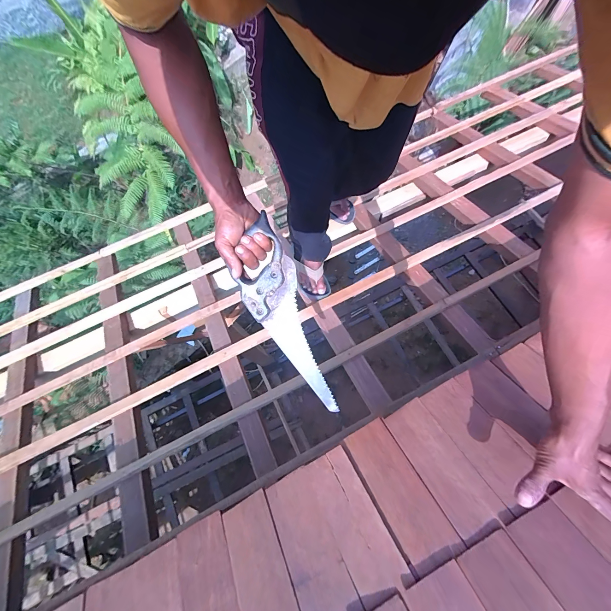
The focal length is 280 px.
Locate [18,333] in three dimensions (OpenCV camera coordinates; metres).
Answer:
(-1.205, 0.119, 1.169)

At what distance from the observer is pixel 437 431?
0.484 m

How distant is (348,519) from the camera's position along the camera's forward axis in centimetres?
43.6

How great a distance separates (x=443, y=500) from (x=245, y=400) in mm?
612

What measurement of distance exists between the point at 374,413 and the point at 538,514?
1.422 ft

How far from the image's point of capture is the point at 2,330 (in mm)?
1173

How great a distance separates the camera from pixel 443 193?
1.259m

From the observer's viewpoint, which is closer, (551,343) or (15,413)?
(551,343)

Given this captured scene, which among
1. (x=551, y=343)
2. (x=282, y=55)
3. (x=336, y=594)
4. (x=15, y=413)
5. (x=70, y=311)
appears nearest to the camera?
(x=551, y=343)

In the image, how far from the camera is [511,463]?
427 mm

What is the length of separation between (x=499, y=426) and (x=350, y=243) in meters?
0.861

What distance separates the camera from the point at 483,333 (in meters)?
0.883

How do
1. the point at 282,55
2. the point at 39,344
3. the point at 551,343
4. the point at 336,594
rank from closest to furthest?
1. the point at 551,343
2. the point at 336,594
3. the point at 282,55
4. the point at 39,344

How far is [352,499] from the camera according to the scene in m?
0.449

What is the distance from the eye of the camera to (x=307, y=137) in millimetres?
551

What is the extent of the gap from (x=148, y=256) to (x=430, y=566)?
2712 mm

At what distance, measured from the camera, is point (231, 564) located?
0.435 meters

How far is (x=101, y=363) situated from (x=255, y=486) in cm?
72.7

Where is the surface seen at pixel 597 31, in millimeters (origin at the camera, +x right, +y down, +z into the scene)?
(197, -185, 188)

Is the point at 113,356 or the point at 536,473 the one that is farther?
the point at 113,356

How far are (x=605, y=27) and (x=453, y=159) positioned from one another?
1.474 metres

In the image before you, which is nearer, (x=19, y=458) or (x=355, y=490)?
(x=355, y=490)

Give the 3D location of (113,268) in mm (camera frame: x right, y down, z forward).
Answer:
(-870, -166, 1262)
